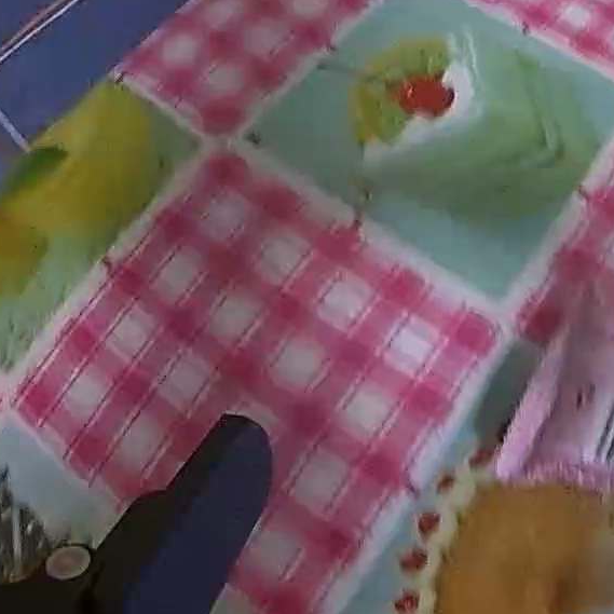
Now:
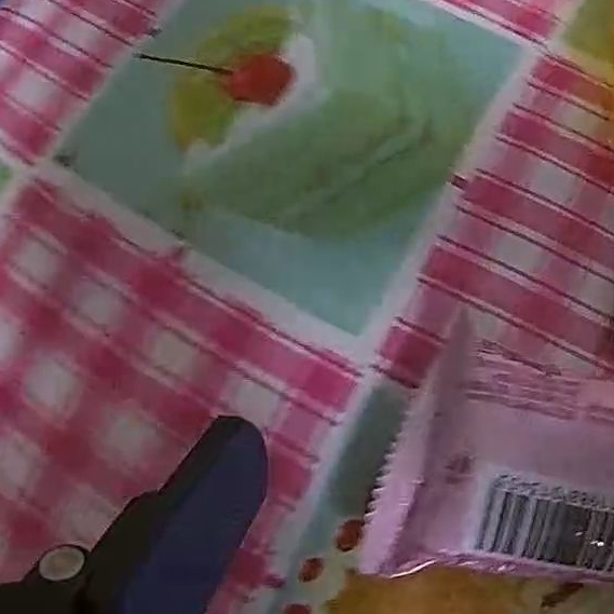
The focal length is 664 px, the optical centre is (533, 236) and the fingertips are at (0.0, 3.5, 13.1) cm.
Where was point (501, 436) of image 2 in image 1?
out of view
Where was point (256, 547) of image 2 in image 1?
[402, 459]
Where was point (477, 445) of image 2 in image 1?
[600, 377]
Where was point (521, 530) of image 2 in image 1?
out of view
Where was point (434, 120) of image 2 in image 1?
[565, 143]
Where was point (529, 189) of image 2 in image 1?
out of view
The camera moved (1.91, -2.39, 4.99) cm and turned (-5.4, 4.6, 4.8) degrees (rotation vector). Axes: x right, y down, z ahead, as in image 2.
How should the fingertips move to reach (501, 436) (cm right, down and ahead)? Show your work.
Same point in image 1: out of view, so can't triangulate
Estimated depth ≈ 13.7 cm
Right of the camera ≈ -0.7 cm
Down from the camera ≈ 4.3 cm
Offset = (right, down, depth) - fingertips = (-0.7, 4.3, 13.7) - (0.0, 3.5, 13.1) = (-0.7, 0.8, 0.6) cm
Between the fingers? yes
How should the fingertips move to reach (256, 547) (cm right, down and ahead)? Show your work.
Same point in image 1: (402, 459)
Lens distortion: too large to triangulate
Estimated depth ≈ 14.3 cm
Right of the camera ≈ -7.0 cm
Down from the camera ≈ 7.8 cm
Offset = (right, down, depth) - fingertips = (-7.0, 7.8, 14.3) - (0.0, 3.5, 13.1) = (-7.0, 4.3, 1.2) cm
Between the fingers? no
